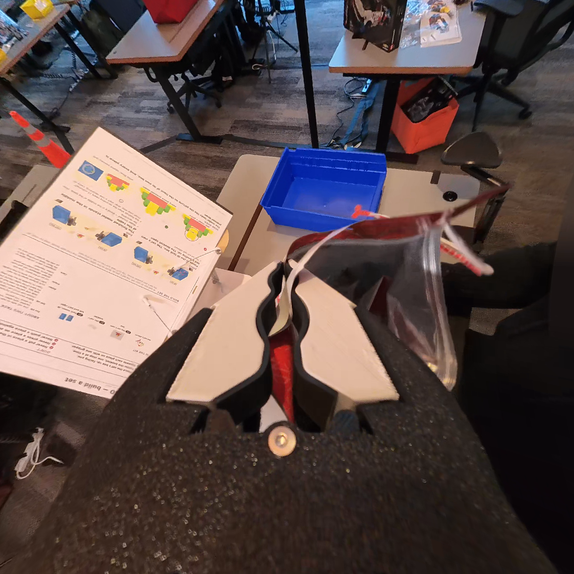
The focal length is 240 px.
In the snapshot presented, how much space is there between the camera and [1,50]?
8.299 ft

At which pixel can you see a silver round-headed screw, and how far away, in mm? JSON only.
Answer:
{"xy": [281, 440], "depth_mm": 52}

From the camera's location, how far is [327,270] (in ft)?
0.519

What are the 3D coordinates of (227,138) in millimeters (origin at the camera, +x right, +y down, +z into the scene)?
(-598, -1491, 2414)

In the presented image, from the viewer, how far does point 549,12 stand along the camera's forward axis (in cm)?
127.3

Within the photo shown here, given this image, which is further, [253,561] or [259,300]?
[259,300]

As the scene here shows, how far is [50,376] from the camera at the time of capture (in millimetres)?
399

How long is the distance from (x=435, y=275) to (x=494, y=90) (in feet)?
8.368

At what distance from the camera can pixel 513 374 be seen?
1.147ft

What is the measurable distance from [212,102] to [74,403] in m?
3.125

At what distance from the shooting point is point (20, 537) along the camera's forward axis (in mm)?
1500

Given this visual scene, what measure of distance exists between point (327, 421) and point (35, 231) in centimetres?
55.3

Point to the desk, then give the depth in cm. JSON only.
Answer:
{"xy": [410, 192], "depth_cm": 68.2}

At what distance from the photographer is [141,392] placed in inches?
2.56

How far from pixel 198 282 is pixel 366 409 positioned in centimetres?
49.8

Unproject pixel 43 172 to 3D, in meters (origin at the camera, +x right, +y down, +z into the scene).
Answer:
(-1.667, -0.781, 1.648)

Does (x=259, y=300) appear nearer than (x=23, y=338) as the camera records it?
Yes

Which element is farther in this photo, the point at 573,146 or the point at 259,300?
the point at 573,146

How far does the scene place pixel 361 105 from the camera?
2164 millimetres
